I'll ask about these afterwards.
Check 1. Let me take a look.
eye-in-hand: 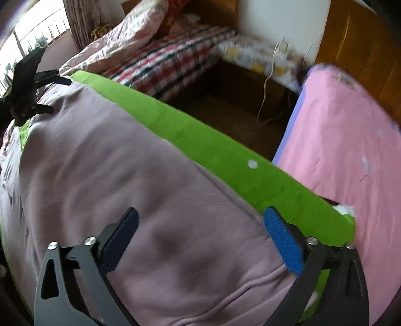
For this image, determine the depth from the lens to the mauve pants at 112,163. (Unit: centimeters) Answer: From the viewpoint of this photo, the mauve pants at 112,163 are 15.2 centimeters away.
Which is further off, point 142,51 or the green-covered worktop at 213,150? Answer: Comparing how far point 142,51 and the green-covered worktop at 213,150 are from the camera, the farther is point 142,51.
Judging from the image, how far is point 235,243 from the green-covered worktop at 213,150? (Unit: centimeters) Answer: From point 235,243 to the green-covered worktop at 213,150 it is 9.4 centimeters.
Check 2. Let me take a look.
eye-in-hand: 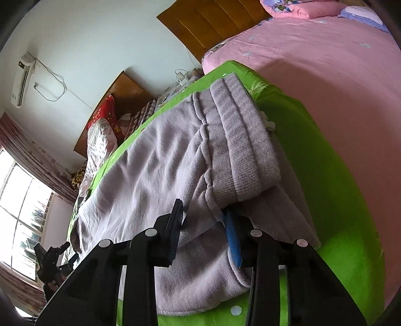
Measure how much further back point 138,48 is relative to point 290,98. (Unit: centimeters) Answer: The camera's distance to point 138,48 is greater than its distance to point 290,98 by 89.8 centimeters.
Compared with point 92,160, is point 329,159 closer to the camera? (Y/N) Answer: Y
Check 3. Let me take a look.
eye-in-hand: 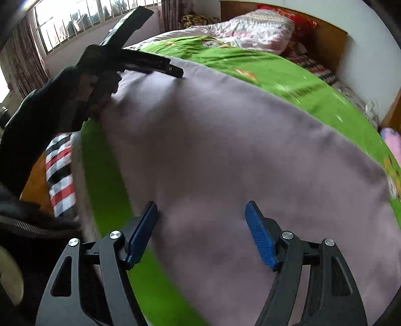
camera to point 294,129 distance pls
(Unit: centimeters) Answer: Along the camera's viewing axis, point 294,129 is 17.4 centimeters out.
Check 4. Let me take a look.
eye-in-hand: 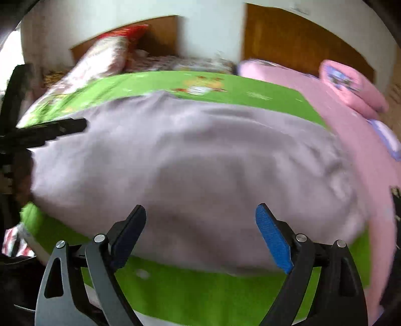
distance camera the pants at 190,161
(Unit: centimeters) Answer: In camera coordinates, the pants at 190,161 have a depth of 20.7 centimeters.
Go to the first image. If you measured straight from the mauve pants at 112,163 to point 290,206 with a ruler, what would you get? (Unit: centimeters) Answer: The real-world distance between the mauve pants at 112,163 and point 290,206 is approximately 19.2 centimeters.
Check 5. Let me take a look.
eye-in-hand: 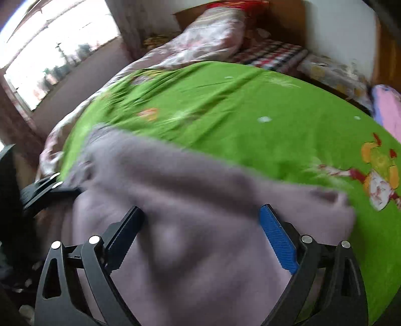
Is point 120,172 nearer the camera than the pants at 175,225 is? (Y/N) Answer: N
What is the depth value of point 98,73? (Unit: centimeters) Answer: Along the camera's viewing axis, point 98,73 is 137.1 centimeters out.
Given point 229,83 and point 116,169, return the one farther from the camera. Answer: From the camera's viewpoint, the farther of point 229,83 and point 116,169 is point 229,83.
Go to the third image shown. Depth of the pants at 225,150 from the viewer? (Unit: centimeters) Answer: The scene depth at the pants at 225,150 is 16.4 centimeters.
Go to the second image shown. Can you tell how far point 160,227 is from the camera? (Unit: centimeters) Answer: Point 160,227 is at a depth of 8.2 centimeters.
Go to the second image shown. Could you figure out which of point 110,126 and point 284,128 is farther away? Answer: Between point 110,126 and point 284,128, the more distant from the lens is point 110,126.
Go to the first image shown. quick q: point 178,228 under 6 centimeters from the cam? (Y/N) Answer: N
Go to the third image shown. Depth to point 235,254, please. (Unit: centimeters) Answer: The camera sees point 235,254 at a depth of 12.1 centimeters.
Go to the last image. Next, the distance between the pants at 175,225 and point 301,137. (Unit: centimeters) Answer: The Euclidean distance from the pants at 175,225 to point 301,137 measures 18.3 centimeters.
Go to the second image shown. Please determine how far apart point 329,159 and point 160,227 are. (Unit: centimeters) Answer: Point 329,159 and point 160,227 sit about 15.0 centimeters from each other.
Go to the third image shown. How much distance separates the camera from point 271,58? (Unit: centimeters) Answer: The scene depth at point 271,58 is 34.6 centimeters.
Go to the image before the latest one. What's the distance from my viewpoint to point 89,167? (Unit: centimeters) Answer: From the lens, point 89,167 is about 20.0 centimeters away.
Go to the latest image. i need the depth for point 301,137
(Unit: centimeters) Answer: The range from the camera to point 301,137 is 17.3 centimeters.
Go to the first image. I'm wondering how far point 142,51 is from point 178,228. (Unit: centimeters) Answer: The real-world distance between point 178,228 and point 142,51 is approximately 103.1 centimeters.
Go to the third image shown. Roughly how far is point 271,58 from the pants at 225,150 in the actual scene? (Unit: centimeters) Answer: The vector from point 271,58 to the pants at 225,150 has a length of 40.0 centimeters.
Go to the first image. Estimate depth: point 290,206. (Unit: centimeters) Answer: The scene depth at point 290,206 is 13.1 centimeters.
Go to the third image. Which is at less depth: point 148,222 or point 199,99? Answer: Depth-wise, of point 148,222 and point 199,99, the nearer is point 148,222.
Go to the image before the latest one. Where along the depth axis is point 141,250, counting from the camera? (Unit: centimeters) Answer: The image puts point 141,250 at a depth of 13.5 centimeters.
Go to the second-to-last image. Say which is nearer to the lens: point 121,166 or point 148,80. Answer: From the camera's viewpoint, the closer of point 121,166 and point 148,80 is point 121,166.
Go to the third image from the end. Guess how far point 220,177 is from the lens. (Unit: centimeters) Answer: The distance from the camera to point 220,177 is 15.3 centimeters.
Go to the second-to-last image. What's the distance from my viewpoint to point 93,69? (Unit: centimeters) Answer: Judging by eye, point 93,69 is 84.8 centimeters from the camera.
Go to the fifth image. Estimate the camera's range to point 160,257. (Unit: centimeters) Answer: The range from the camera to point 160,257 is 9.7 centimeters.
